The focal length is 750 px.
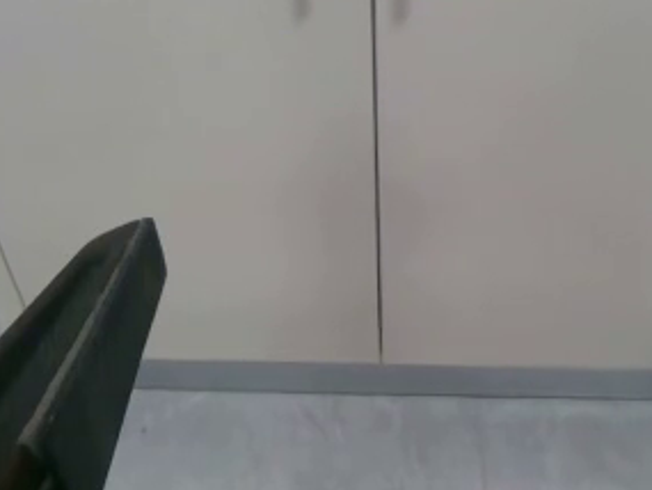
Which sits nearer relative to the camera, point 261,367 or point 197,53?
point 197,53

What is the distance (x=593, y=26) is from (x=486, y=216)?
210 millimetres

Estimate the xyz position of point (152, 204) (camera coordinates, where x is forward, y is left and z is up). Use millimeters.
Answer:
(766, 175, 40)

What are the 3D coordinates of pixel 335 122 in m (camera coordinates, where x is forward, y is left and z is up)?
(0.681, -0.009, 0.111)

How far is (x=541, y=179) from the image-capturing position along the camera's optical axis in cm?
69.6

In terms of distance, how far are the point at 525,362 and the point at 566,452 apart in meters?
0.136

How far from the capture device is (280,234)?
2.528ft

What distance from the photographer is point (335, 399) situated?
3.265 feet

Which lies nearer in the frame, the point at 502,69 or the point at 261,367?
the point at 502,69

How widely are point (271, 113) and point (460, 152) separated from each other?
0.586 ft

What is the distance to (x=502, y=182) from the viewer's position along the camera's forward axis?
0.702 m

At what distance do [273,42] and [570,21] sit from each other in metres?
0.249

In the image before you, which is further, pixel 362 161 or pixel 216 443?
pixel 216 443

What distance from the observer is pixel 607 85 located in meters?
0.629

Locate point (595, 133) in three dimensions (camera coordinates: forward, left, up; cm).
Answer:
(65.8, -24.6, 10.1)

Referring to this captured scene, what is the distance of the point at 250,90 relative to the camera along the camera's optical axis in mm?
671

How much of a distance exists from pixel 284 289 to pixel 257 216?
10.2 centimetres

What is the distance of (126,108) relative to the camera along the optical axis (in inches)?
27.38

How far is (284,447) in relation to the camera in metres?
0.931

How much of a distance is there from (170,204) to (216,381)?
32.6 cm

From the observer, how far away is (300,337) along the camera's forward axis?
86.6 centimetres
